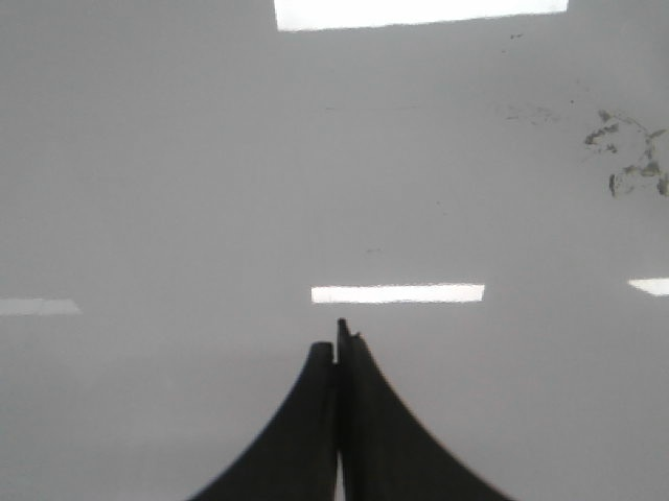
[request] How far is the grey board at (158, 187) in front of your fingers, counting only the gripper's forward direction? Tell me briefly.
[reply] Something like 0.237 m.
[request] Looking at the image, how far left or right of the fingertips is the grey board at (158, 187)? Answer in a sentence.
[reply] I'd say 0.121 m to the left.
